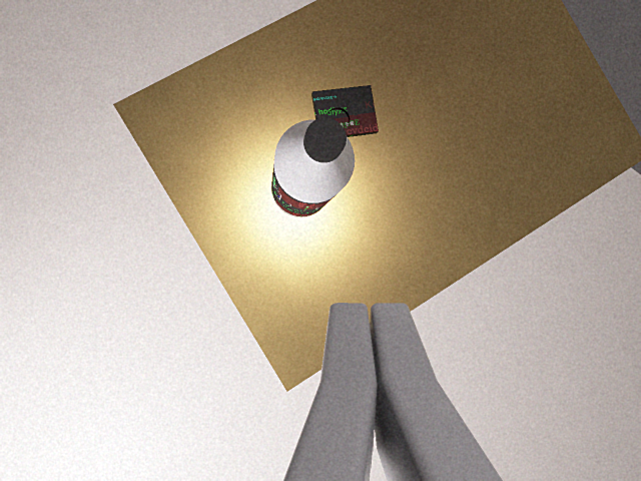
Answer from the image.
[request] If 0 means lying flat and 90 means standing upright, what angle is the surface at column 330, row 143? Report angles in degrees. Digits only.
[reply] 0
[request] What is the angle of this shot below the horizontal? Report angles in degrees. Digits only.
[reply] 82
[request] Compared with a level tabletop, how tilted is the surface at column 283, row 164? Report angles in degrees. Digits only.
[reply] 63
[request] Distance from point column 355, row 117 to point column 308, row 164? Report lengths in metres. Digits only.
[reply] 0.213
